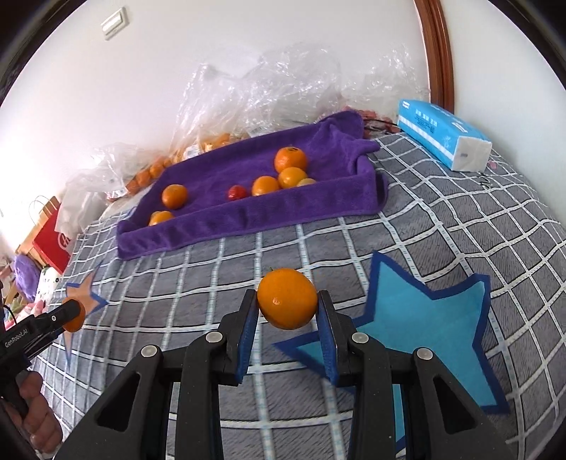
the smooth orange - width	1.2 inches
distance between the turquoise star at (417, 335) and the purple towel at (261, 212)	6.8 inches
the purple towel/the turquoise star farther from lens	The purple towel
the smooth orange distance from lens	4.0 inches
